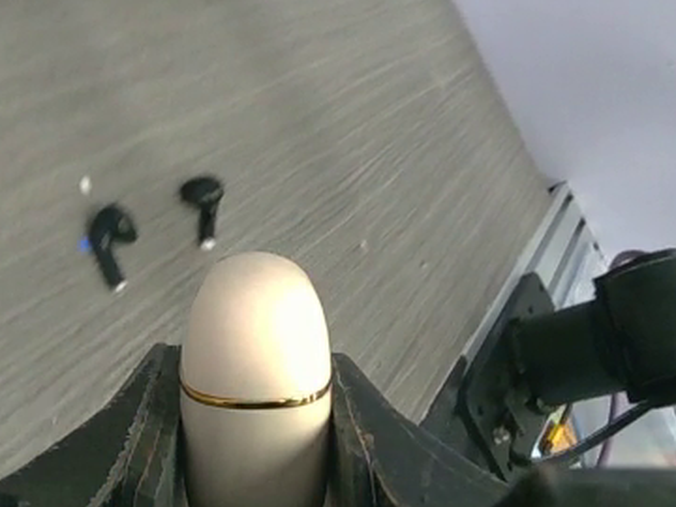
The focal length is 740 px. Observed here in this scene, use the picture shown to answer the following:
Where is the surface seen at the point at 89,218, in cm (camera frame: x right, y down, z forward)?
(-9.3, -1.3, 26.9)

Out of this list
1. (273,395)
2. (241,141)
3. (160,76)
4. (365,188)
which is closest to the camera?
(273,395)

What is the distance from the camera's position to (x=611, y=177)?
2.418ft

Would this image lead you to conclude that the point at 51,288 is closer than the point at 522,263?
Yes

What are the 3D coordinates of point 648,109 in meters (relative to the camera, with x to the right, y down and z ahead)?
(0.282, -0.131, 0.701)

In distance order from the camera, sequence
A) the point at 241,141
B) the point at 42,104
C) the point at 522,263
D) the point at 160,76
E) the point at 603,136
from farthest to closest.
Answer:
the point at 603,136 → the point at 522,263 → the point at 241,141 → the point at 160,76 → the point at 42,104

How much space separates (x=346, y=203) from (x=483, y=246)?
174 mm

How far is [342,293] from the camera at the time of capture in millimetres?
388

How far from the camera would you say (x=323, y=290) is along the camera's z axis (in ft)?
1.232

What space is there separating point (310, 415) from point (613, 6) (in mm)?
672

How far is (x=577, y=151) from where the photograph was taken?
0.740 meters

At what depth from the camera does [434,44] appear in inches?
24.64

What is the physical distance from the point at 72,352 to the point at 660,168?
2.044 feet

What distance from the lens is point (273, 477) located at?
103 mm

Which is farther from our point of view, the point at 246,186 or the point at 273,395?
the point at 246,186

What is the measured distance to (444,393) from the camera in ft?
1.434

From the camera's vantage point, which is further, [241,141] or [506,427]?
[506,427]

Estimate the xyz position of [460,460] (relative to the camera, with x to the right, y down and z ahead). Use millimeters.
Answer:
(15, 25, 89)

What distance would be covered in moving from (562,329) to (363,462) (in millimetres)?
422

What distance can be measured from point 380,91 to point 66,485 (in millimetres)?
459

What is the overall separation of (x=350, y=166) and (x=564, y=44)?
364 mm

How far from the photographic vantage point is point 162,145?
0.316m

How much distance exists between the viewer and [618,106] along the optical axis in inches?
27.95
